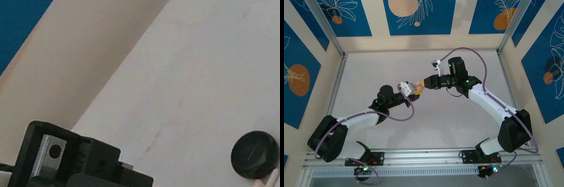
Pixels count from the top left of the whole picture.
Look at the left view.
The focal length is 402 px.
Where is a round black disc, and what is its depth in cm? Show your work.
Pixel: (254, 154)
Opposite edges: (230, 155), (279, 155)
Size in the image = 279 - 230 = 49 px
True size: about 4.7 cm
Distance = focal length * true size / size in the image = 402 * 4.7 / 49 = 38.6 cm
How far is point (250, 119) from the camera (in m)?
0.429
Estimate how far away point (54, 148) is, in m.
0.181
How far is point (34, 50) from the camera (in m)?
0.669
